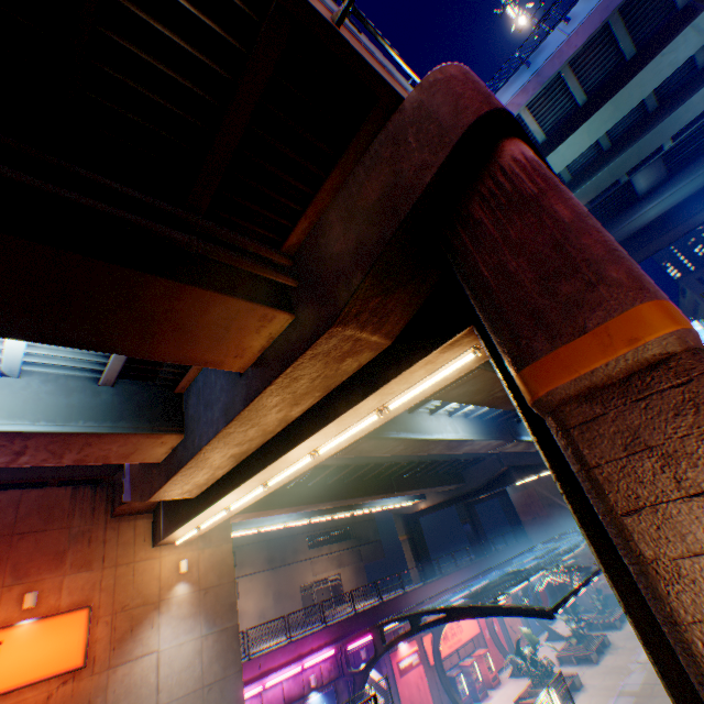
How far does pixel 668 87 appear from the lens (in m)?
23.2

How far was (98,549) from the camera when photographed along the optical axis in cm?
1291

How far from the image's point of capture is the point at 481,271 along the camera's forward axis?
172 inches

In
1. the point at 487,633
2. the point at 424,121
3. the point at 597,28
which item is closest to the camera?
the point at 424,121

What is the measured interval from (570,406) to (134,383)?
32.3 feet

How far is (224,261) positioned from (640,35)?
2881 cm

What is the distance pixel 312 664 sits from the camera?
19.2 m

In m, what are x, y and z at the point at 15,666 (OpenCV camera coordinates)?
(-9.78, 9.14, 10.24)

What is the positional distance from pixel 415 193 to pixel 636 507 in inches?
163

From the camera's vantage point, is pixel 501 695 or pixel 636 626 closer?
pixel 636 626

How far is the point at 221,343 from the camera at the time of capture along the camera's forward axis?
259 inches

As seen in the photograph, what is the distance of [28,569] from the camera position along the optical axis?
454 inches

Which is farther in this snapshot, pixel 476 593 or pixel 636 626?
pixel 476 593

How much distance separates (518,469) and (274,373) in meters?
35.0

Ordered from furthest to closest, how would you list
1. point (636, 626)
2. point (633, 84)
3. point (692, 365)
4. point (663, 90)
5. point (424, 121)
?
point (663, 90)
point (633, 84)
point (424, 121)
point (636, 626)
point (692, 365)

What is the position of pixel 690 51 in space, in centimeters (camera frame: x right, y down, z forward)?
(1917, -1705, 1995)

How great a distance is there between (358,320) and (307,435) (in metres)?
3.39

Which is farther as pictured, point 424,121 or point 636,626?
point 424,121

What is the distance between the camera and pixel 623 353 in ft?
10.4

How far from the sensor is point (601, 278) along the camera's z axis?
134 inches

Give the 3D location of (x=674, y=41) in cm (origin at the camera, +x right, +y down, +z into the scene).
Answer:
(1767, -1701, 1927)

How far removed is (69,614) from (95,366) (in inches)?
362

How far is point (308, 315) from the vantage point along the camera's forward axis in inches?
238
